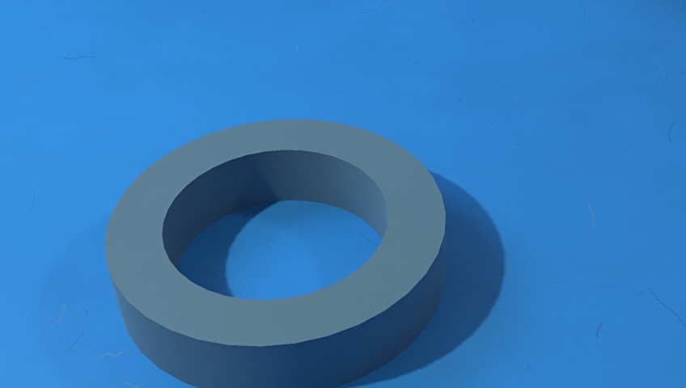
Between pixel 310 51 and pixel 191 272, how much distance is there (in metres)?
0.15

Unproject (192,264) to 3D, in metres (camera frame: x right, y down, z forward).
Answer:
(-0.054, 0.025, 0.381)

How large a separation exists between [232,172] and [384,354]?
0.10m

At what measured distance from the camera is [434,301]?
13.87 inches

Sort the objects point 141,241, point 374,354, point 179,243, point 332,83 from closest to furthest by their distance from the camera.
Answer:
point 374,354 → point 141,241 → point 179,243 → point 332,83

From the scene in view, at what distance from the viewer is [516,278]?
0.36 m

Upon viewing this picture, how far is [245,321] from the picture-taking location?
0.33m

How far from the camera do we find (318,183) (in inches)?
15.60

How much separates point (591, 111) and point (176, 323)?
0.20 metres

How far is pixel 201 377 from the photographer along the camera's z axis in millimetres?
332

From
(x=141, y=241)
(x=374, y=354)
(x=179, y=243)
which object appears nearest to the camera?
(x=374, y=354)

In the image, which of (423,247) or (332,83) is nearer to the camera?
(423,247)

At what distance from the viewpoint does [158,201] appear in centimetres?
37.1

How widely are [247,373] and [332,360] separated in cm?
2.6

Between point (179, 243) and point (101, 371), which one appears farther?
point (179, 243)

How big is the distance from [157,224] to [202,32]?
16.5 cm

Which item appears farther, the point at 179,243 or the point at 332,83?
the point at 332,83

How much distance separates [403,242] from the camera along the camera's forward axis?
34.7 cm

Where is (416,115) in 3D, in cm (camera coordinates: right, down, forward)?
(3.0, -3.2, 44.2)

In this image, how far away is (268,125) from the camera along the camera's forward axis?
1.317 feet

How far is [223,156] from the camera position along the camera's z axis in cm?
38.9

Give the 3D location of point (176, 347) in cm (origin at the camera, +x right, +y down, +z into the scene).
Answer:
(-5.1, 4.7, 32.8)

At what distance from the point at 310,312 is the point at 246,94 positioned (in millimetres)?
159
